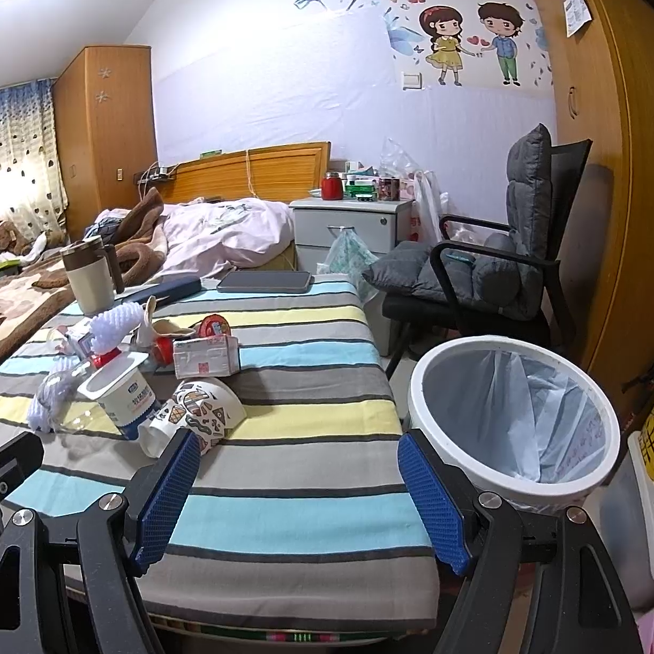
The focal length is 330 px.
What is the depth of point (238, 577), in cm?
15.7
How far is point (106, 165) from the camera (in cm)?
169.8
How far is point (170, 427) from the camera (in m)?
0.229
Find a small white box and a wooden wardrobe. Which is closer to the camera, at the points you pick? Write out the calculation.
Small white box: at (212, 356), depth ≈ 28.0 cm
Wooden wardrobe: at (105, 151), depth ≈ 164.7 cm
Depths: 28.0 < 164.7
Closer to the camera: small white box
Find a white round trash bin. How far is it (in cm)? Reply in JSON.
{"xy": [504, 410], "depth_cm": 36.5}
